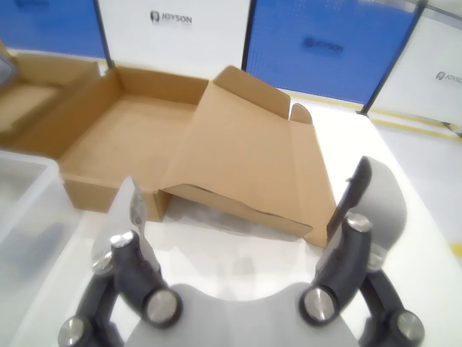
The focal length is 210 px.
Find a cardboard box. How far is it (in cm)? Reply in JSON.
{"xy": [225, 144], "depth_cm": 34.3}
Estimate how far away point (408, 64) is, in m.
2.156
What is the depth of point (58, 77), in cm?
46.0
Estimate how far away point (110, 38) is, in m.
2.139
